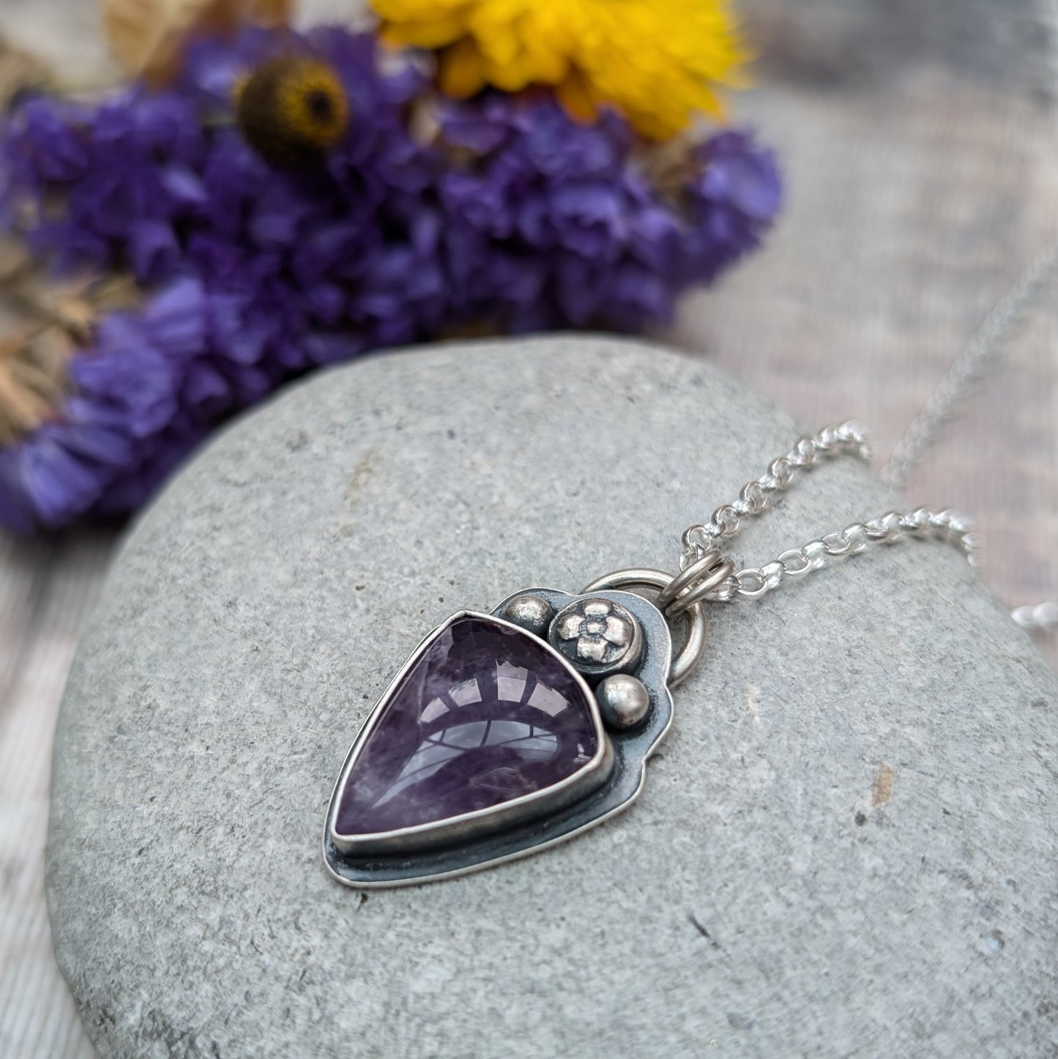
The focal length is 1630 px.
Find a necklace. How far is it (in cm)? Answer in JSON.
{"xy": [562, 698], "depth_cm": 11.2}
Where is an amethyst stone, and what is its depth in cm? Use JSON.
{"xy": [472, 737], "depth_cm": 11.1}
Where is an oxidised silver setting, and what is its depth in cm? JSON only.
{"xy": [559, 814], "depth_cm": 11.0}
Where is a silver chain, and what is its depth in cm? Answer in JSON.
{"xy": [813, 548], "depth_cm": 12.3}
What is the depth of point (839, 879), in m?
0.11
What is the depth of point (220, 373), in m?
0.15
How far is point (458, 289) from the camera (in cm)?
15.8
